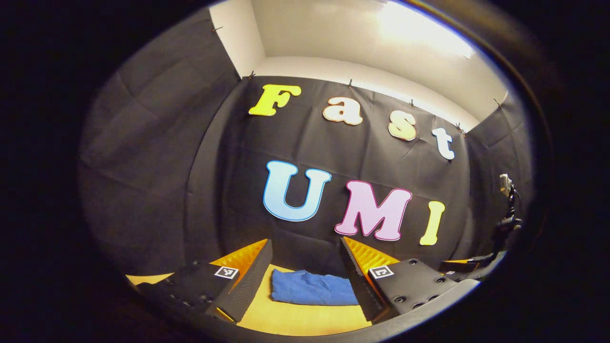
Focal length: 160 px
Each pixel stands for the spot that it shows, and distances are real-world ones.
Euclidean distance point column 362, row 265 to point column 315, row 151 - 75 centimetres.
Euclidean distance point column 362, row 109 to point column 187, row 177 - 121 centimetres.
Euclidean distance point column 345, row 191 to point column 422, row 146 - 60 centimetres.
